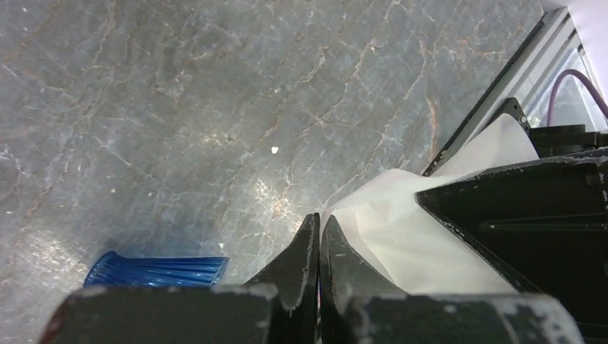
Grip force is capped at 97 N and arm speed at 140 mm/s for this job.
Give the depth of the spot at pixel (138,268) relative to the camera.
~25.9 centimeters

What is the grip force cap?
97 N

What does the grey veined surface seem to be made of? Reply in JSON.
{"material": "marble or marble-look stone"}

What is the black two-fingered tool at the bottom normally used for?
It is used for gripping and picking up objects.

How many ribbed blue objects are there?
Just one.

